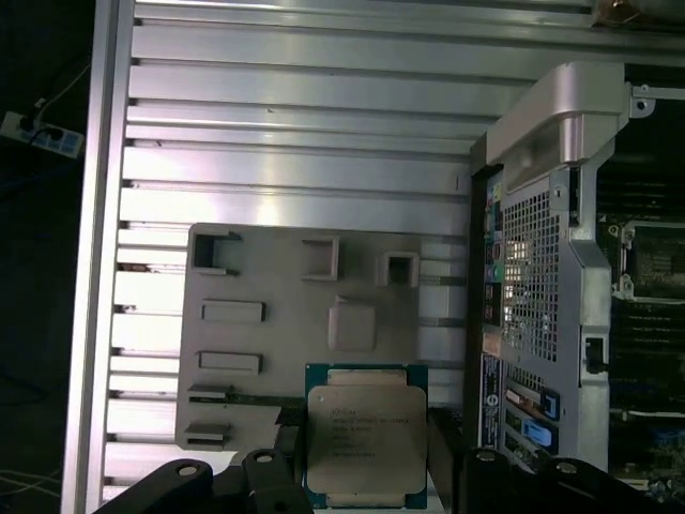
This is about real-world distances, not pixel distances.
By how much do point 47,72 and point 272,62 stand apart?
1204 millimetres

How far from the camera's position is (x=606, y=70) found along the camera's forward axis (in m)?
0.241

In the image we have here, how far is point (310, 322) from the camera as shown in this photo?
39.3 centimetres

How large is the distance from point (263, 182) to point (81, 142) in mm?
1080

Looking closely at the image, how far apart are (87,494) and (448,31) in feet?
1.840

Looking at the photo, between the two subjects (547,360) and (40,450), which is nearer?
(547,360)

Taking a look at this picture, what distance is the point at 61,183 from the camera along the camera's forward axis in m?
1.204

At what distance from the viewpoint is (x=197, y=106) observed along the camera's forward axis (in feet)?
1.335

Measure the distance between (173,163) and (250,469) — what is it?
1.193 ft

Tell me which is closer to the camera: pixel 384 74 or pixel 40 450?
pixel 384 74

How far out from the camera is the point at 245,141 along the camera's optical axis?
1.333ft

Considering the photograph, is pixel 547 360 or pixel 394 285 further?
pixel 394 285

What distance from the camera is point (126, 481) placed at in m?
0.391

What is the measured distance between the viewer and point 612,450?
14.98 inches

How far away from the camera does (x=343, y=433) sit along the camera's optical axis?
0.477ft

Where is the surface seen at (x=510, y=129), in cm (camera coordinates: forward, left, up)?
(31.0, -12.3, 9.8)

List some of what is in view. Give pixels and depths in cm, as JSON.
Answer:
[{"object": "grey fixture plate", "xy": [290, 311], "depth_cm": 39.3}, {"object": "cpu", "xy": [366, 443], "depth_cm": 14.5}, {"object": "open computer case", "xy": [546, 269], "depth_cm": 27.8}, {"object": "ribbed tabletop", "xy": [301, 150], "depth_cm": 40.7}]

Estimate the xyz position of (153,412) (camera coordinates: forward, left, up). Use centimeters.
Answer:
(39.4, 17.7, -14.1)
